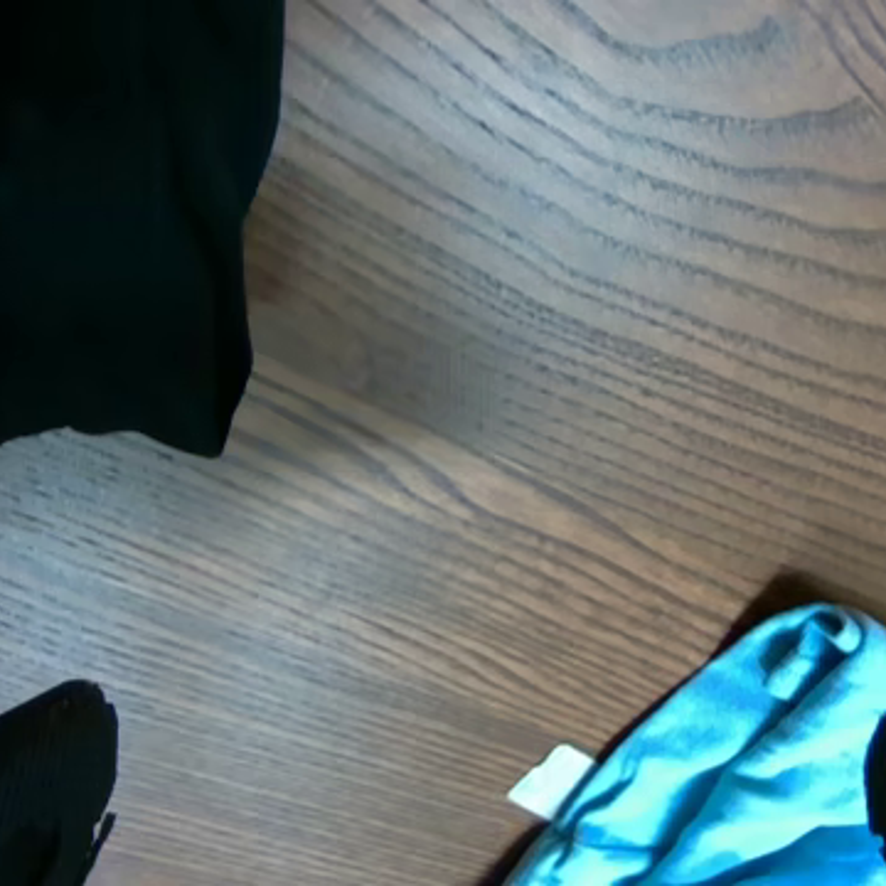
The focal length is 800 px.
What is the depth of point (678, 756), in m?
0.25
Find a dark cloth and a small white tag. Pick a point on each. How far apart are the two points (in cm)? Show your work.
Dark cloth: pixel (109, 94), depth ≈ 10.2 cm
Small white tag: pixel (547, 786), depth ≈ 25.6 cm
Gap in the image plane ≈ 16.8 cm
Depth gap = 25.6 - 10.2 = 15.4 cm
Distance = √(gap in the image plane² + depth gap²) = √(16.8² + 15.4²) = 22.8 cm
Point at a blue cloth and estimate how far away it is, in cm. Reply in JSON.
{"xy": [722, 803], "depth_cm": 25.2}
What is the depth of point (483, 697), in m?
0.24
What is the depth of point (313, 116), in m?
0.17
